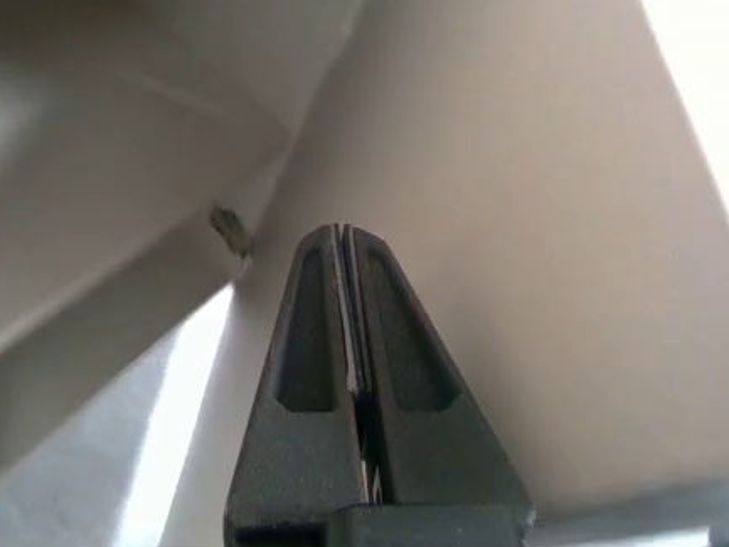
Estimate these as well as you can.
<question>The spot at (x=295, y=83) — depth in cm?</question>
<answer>48.5</answer>
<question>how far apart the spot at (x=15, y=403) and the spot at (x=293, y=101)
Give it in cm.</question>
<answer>41.9</answer>
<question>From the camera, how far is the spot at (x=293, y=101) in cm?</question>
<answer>50.0</answer>
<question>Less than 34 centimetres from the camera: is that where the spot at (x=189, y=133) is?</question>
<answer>No</answer>
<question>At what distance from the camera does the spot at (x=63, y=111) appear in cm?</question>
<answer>42.3</answer>
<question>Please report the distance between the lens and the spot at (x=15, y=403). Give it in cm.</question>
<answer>53.6</answer>
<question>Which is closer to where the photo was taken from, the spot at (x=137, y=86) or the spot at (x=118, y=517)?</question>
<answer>spot at (x=137, y=86)</answer>
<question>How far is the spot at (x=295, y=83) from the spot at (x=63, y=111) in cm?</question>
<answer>19.7</answer>
